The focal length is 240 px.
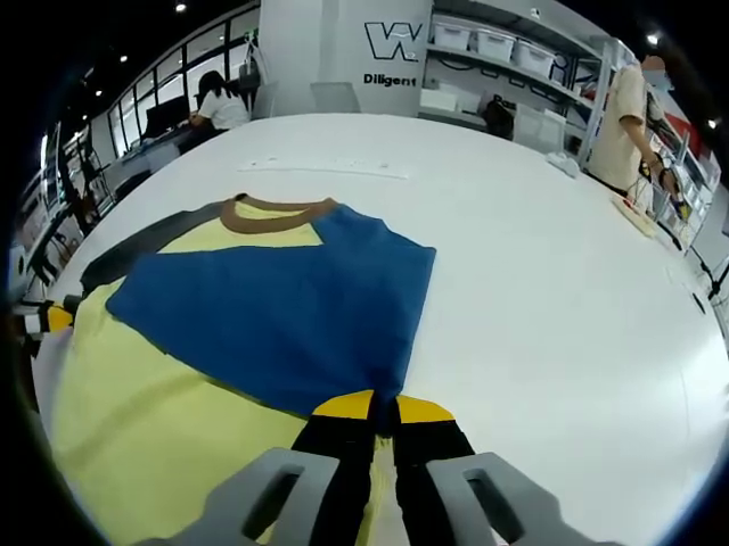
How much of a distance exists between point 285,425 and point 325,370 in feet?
0.128

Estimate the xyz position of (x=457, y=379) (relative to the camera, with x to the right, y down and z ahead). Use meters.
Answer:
(0.046, 0.055, 0.128)

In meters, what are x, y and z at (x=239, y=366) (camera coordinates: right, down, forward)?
(-0.082, 0.048, 0.119)

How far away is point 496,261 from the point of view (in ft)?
0.657

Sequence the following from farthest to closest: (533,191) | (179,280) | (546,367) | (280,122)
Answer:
(280,122) → (533,191) → (179,280) → (546,367)

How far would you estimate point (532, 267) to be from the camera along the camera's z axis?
199 mm

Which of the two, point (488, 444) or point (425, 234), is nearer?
point (488, 444)

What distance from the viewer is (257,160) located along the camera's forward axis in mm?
358

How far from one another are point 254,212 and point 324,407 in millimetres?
219

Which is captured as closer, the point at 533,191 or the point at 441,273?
the point at 441,273

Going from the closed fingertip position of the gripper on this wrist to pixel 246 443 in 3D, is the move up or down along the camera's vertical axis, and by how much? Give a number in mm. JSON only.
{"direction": "down", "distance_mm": 28}

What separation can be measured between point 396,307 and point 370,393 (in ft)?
0.206

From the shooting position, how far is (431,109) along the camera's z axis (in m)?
1.415

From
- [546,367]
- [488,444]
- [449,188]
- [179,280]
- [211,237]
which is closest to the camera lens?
[488,444]

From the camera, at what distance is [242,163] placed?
356 millimetres

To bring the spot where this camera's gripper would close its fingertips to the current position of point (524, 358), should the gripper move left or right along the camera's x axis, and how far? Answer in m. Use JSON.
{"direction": "right", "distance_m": 0.088}

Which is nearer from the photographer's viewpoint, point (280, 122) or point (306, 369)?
point (306, 369)

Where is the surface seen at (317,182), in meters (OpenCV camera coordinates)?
(-0.079, -0.134, 0.285)

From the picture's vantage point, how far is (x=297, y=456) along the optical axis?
58mm

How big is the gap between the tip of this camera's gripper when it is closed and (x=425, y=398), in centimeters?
1.8

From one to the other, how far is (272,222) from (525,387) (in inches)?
9.88

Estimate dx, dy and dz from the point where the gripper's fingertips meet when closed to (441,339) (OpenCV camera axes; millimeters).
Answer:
(29, -21, 18)

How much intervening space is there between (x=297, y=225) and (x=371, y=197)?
0.312 feet

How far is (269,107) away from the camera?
1.382 metres

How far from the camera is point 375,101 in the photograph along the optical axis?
74.09 inches

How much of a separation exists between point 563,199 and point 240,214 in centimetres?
53.2

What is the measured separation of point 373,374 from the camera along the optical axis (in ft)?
0.402
